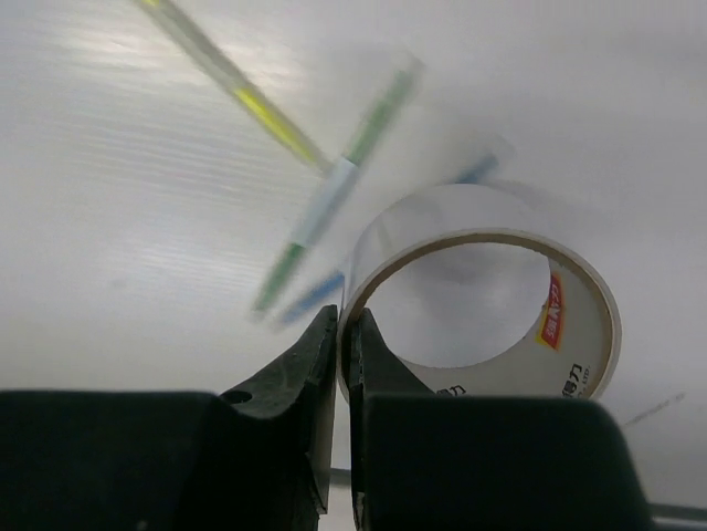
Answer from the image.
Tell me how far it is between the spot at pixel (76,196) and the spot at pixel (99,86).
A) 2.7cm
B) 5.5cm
B) 5.5cm
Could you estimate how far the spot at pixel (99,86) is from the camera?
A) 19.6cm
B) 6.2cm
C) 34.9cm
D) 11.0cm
A) 19.6cm
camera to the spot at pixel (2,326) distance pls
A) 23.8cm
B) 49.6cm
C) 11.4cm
A) 23.8cm
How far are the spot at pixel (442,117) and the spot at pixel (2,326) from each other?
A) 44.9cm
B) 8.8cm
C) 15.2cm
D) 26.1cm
D) 26.1cm
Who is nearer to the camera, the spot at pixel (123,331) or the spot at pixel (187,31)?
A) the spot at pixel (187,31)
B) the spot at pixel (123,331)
A) the spot at pixel (187,31)
